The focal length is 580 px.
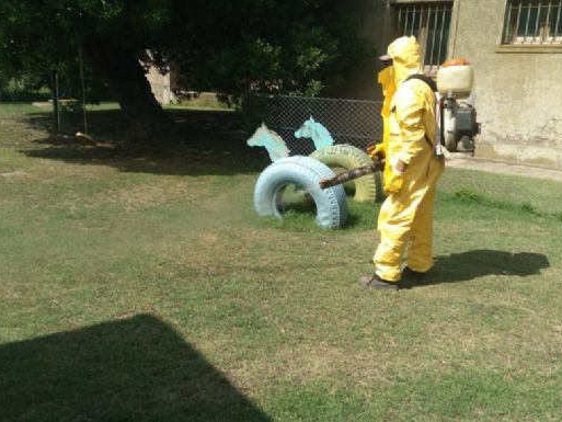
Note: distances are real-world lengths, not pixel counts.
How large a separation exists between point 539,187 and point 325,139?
328cm

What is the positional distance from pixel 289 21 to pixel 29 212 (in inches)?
230

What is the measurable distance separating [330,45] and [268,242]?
5403 mm

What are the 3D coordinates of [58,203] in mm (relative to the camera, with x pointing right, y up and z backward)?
(-2681, 92, -7021)

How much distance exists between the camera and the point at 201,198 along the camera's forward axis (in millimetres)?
7614

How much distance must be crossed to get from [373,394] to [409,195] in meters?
1.69

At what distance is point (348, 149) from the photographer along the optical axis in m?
7.78

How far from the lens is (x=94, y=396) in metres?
3.07

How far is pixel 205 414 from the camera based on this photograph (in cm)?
297

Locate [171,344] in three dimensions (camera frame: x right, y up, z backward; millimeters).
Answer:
(-688, -839, -3666)

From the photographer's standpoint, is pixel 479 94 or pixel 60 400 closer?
pixel 60 400

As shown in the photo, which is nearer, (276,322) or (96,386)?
(96,386)

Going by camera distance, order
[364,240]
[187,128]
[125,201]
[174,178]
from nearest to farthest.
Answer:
[364,240]
[125,201]
[174,178]
[187,128]

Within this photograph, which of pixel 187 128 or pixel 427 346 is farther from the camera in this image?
pixel 187 128

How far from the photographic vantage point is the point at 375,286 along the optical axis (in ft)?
15.4

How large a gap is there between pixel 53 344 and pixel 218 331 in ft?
3.38

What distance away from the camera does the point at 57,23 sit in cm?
835

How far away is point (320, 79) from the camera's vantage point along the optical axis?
1042 cm

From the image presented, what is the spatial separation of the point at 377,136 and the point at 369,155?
5.96 metres

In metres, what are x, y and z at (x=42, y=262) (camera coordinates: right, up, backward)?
(-2.04, -0.44, -4.98)

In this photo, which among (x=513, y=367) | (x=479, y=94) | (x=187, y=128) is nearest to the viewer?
(x=513, y=367)

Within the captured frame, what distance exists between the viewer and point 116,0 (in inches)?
316

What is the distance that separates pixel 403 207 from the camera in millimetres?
4429
